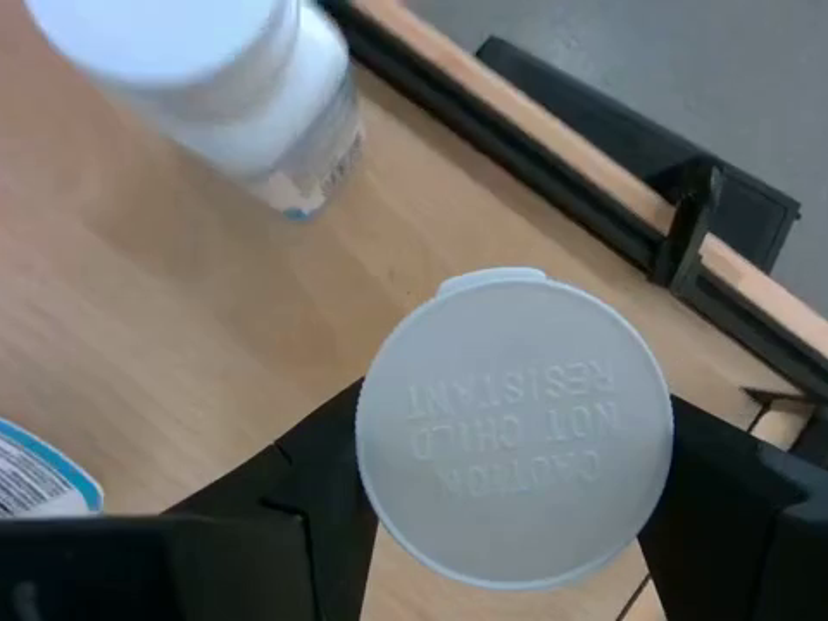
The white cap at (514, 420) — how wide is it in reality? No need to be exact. 5 cm
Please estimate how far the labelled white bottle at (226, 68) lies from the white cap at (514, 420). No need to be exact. 8 cm
